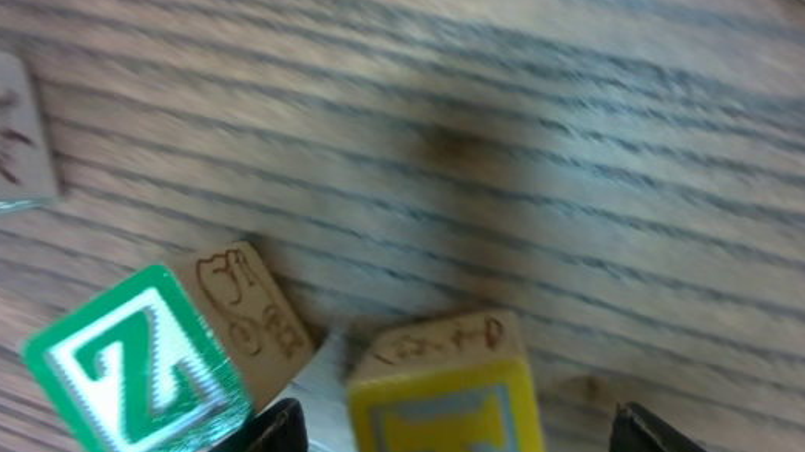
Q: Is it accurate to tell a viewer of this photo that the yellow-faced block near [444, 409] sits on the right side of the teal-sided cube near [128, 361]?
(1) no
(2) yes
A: (2)
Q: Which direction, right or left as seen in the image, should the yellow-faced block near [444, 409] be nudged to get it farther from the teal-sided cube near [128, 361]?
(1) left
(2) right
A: (2)
